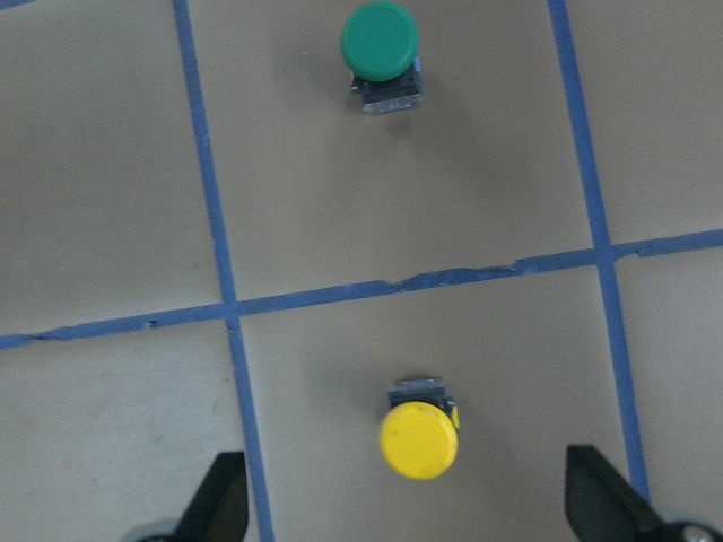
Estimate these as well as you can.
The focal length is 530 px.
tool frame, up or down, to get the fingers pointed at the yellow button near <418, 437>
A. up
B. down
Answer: B. down
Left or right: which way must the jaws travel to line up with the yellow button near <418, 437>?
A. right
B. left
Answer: A. right
